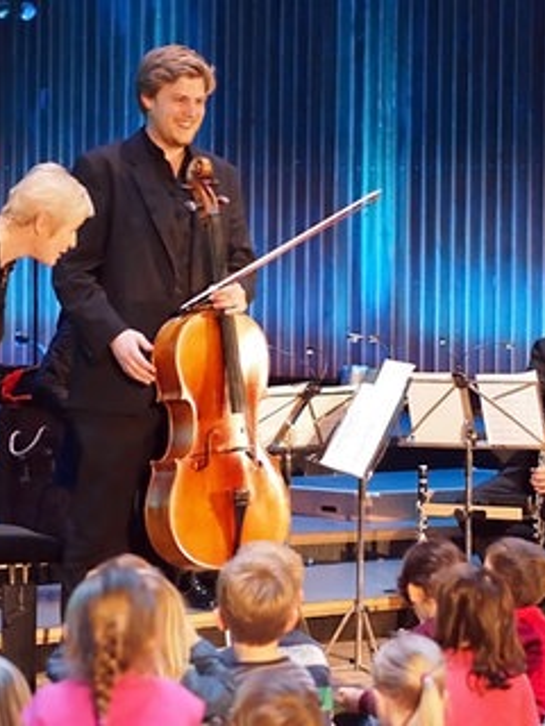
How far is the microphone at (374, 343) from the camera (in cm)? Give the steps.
Opposite edges: (349, 343), (392, 348)
Real size parallel to the image plane ≈ 27.6 cm
Size in pixels = √((392 − 349)² + (348 − 343)²) = 43 px
Focal length ≈ 1970 px
Distance from the camera = focal length × real size ÷ size in pixels = 1970 × 27.6 ÷ 43 = 1264.5 cm
